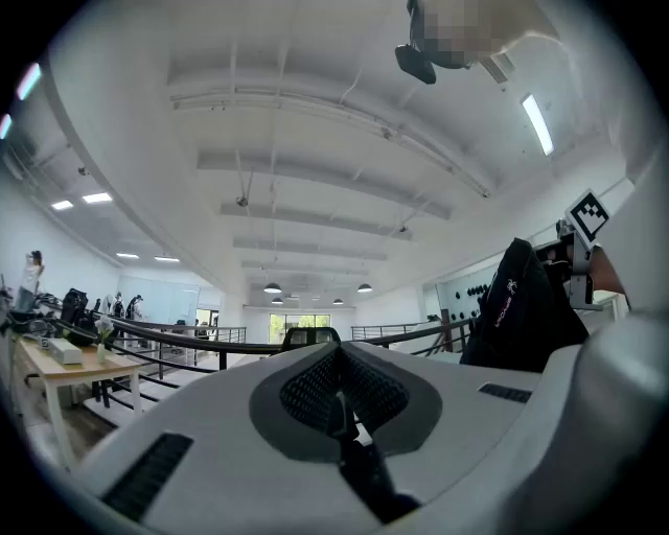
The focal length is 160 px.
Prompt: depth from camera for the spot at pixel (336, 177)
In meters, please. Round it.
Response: It's about 2.66 meters away.

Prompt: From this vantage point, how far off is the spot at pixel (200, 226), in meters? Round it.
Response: The camera is 2.65 meters from the spot at pixel (200, 226).

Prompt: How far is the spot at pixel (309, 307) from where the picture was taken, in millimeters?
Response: 7329 millimeters from the camera.

